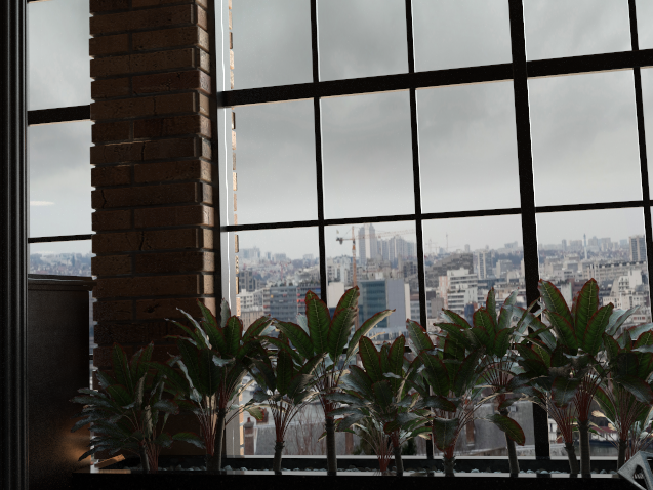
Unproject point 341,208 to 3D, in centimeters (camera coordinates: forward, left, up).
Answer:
(360, -6, 14)

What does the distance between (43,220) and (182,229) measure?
0.76 meters

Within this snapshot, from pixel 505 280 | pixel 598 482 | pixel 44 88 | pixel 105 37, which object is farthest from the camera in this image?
pixel 44 88

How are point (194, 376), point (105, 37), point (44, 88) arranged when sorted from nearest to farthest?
point (194, 376) < point (105, 37) < point (44, 88)

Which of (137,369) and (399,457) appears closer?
(399,457)

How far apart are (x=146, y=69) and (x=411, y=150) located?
1.11m

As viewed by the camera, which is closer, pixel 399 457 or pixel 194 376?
pixel 399 457

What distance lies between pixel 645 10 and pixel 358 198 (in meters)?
1.28

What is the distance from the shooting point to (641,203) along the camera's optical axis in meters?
3.32

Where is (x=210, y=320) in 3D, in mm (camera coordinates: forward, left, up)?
(3167, 403, -261)

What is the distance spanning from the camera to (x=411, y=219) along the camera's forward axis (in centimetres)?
352

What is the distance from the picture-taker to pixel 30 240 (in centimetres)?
392

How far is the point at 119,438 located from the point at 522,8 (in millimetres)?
2170

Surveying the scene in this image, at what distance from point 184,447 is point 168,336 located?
0.46 m

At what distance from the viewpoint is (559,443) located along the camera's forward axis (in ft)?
11.0

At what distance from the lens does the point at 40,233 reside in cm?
392

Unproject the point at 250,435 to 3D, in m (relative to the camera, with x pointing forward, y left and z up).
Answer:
(3.64, 0.30, -0.75)

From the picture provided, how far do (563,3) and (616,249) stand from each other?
0.95 meters

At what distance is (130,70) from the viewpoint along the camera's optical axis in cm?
363

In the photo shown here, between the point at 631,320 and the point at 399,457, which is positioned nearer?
the point at 399,457

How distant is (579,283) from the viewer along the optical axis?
337cm

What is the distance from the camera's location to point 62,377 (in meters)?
3.34

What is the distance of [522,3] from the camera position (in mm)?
3395
